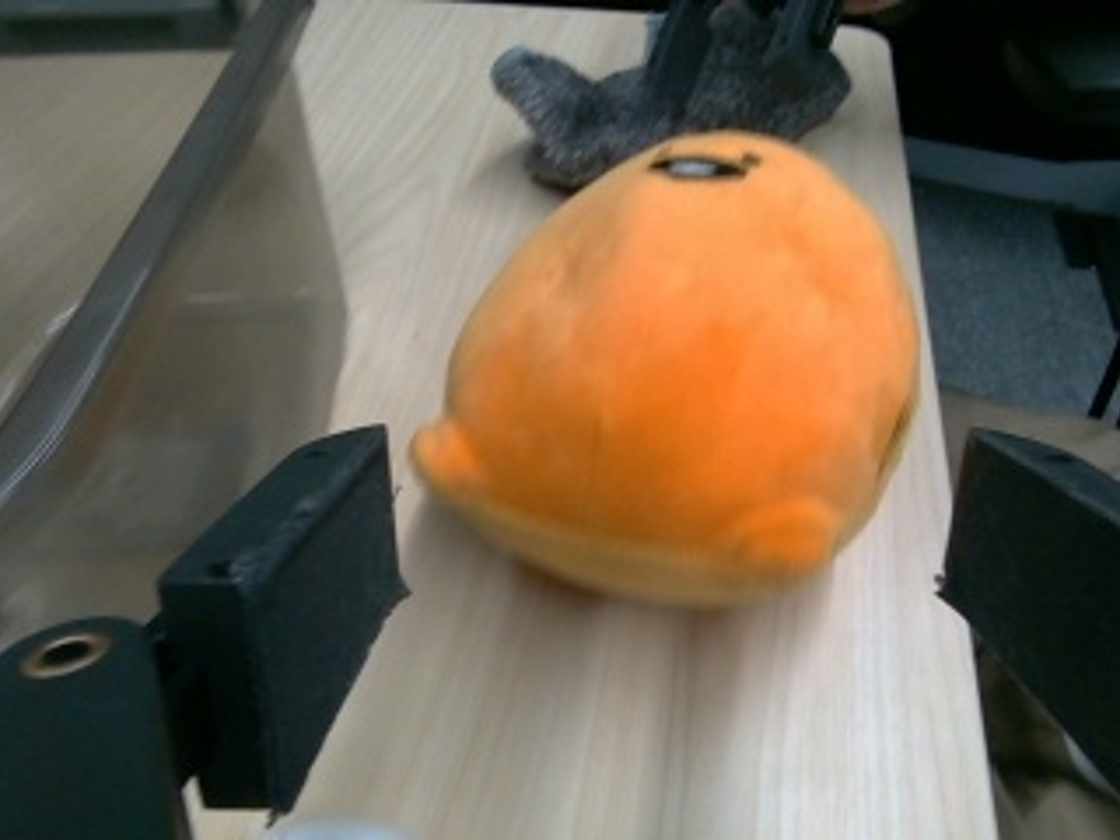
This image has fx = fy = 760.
| the plush width across | 12 cm. |
